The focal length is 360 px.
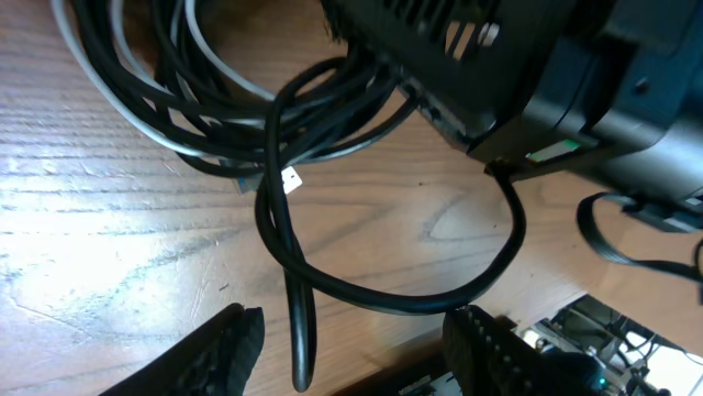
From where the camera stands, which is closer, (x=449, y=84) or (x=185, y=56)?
(x=449, y=84)

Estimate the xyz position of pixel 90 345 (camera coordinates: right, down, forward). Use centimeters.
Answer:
(-13.5, 7.5, 18.1)

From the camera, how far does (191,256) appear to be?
193mm

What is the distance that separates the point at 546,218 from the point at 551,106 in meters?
0.406

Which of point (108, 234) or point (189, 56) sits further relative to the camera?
point (108, 234)

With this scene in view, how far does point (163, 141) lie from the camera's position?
0.125 meters

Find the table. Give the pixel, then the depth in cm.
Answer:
(76, 242), 15.8 cm

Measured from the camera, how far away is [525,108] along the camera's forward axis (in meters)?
0.085

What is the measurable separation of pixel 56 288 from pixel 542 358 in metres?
0.196

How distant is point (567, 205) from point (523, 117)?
17.33 inches

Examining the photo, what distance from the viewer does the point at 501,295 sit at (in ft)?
1.518

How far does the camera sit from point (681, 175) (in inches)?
3.95

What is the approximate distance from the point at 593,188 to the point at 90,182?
556 mm

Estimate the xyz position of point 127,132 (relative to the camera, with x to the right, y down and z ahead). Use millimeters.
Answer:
(-97, -28, 152)

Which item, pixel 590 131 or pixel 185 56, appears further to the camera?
pixel 185 56

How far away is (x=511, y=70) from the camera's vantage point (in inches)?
3.83

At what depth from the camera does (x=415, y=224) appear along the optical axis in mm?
295

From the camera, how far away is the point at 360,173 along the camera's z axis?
23.7 centimetres
